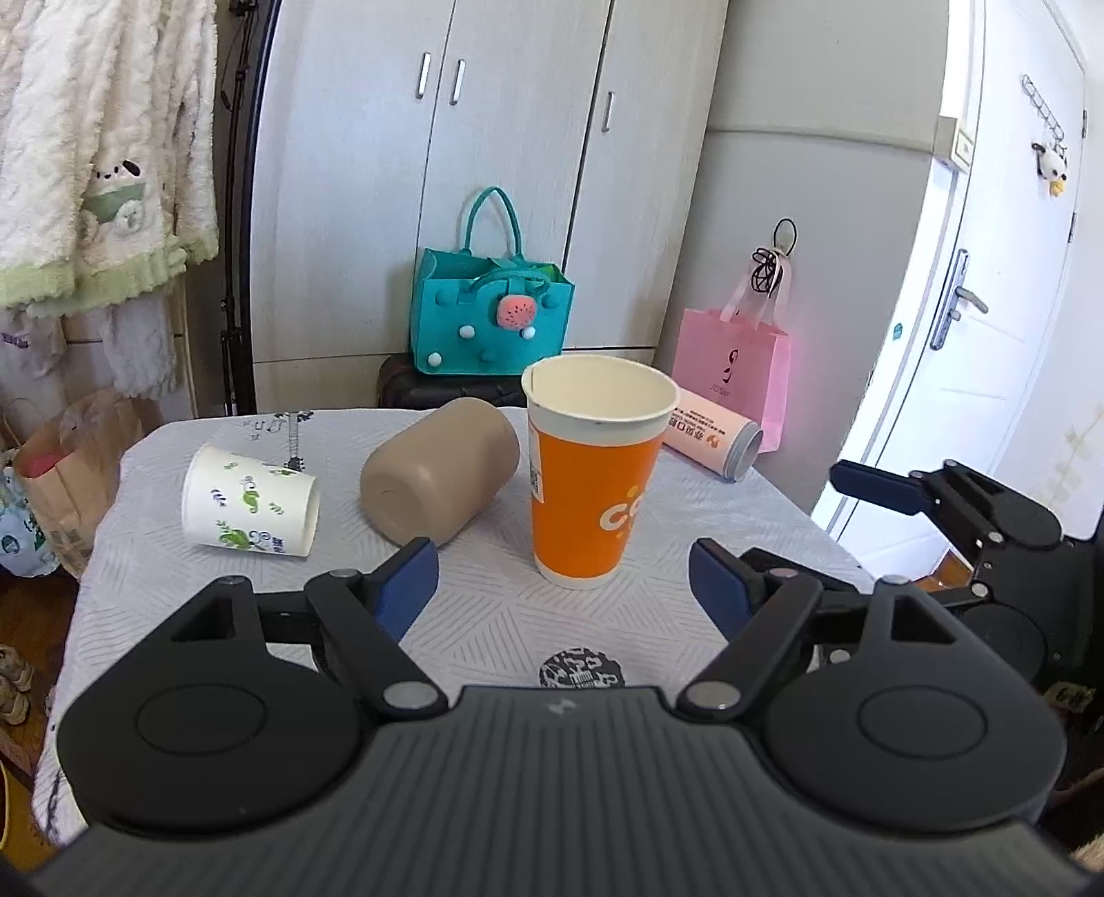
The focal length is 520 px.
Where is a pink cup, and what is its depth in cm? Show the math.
Pixel: (715, 439)
Edge pixels: (697, 463), (724, 407)
Size in the image = √((724 − 697)² + (463 − 407)²) = 62 px
True size ≈ 6.1 cm
Distance from the camera = focal length × true size / size in the image = 520 × 6.1 / 62 = 51.2 cm
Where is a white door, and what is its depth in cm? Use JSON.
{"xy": [973, 315], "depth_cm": 83.6}
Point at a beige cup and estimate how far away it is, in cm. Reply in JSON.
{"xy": [439, 470], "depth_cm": 30.7}
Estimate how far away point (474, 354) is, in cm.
94.3
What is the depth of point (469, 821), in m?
0.039
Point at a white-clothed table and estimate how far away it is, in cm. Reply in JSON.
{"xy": [484, 622], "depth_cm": 28.3}
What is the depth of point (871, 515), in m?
1.048
